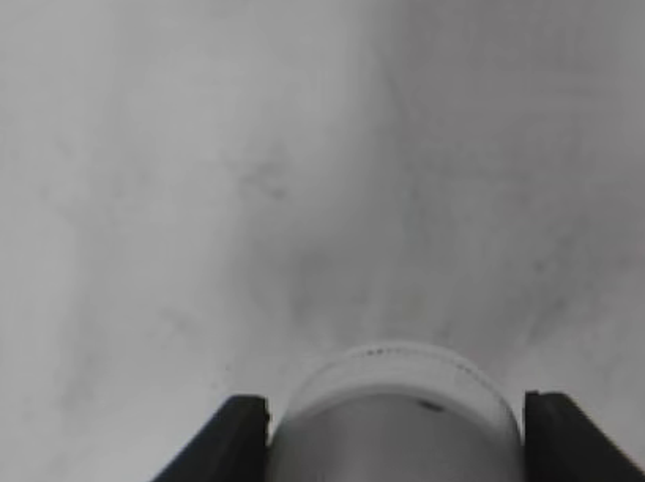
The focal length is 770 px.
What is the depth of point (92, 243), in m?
0.14
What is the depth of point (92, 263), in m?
0.14
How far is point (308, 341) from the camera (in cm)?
13.8
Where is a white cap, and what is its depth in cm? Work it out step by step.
Location: (398, 473)
Edge pixels: (267, 478), (522, 478)
Apparent size = 522 - 267 = 255 px
Actual size ≈ 3.6 cm
Distance = focal length · actual size / apparent size = 770 · 3.6 / 255 = 10.9 cm
